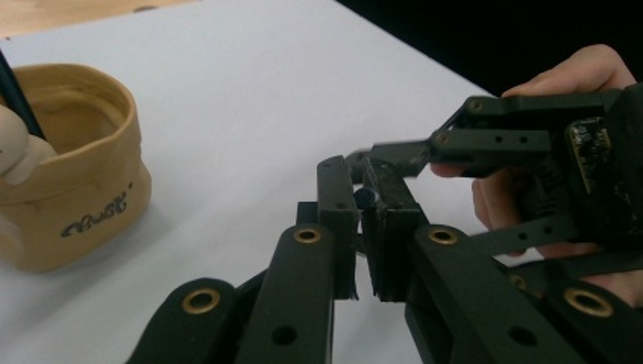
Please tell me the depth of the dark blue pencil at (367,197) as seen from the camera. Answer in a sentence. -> The dark blue pencil at (367,197) has a depth from the camera of 9.7 centimetres.
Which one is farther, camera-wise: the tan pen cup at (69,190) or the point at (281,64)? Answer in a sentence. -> For the tan pen cup at (69,190) versus the point at (281,64), the deeper object is the point at (281,64).
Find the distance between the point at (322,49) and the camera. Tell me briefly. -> The point at (322,49) sits 40.8 centimetres from the camera.
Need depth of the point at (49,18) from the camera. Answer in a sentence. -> In camera coordinates, the point at (49,18) has a depth of 33.0 centimetres.
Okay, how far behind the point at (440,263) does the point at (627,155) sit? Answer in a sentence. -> The camera's distance to the point at (627,155) is greater than its distance to the point at (440,263) by 5.0 centimetres.
